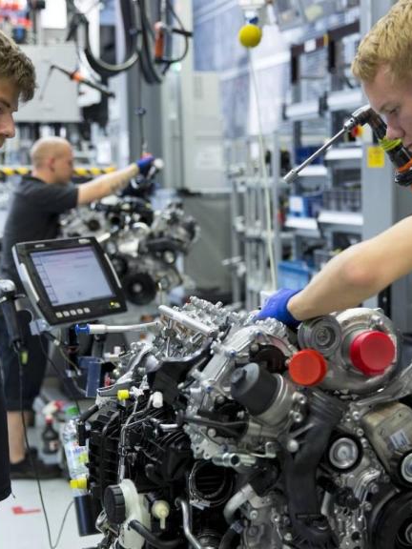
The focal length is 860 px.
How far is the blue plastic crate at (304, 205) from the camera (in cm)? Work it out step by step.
Edges: (288, 205), (320, 205)
Real size ≈ 23.4 cm
Size in pixels = 320 - 288 = 32 px
Depth = focal length · real size / size in pixels = 860 · 23.4 / 32 = 628.9 cm
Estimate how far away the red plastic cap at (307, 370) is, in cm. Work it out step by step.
Edges: (287, 367), (326, 367)
Real size ≈ 7.6 cm
Size in pixels = 326 - 287 = 39 px
Depth = focal length · real size / size in pixels = 860 · 7.6 / 39 = 167.6 cm
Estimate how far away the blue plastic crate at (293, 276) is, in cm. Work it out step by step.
Edges: (277, 271), (315, 271)
Real size ≈ 26.4 cm
Size in pixels = 315 - 277 = 38 px
Depth = focal length · real size / size in pixels = 860 · 26.4 / 38 = 597.5 cm
